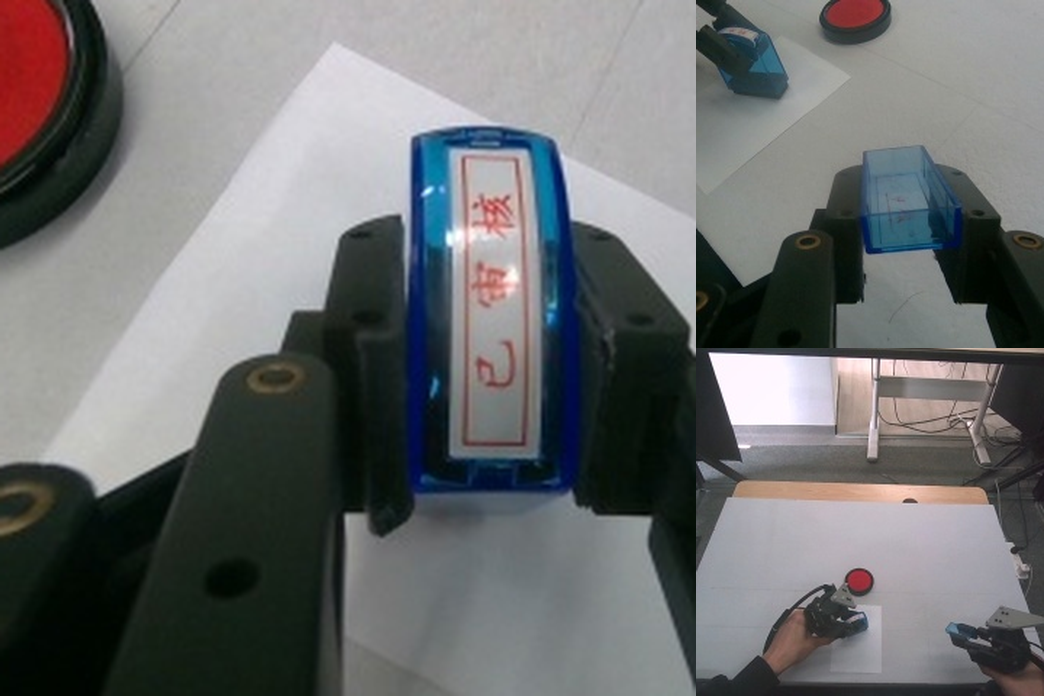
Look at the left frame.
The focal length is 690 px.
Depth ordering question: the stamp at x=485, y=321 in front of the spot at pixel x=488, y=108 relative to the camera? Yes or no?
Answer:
Yes
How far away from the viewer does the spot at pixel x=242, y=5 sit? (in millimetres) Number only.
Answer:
155
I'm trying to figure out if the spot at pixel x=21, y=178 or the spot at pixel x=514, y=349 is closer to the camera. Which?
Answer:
spot at pixel x=514, y=349
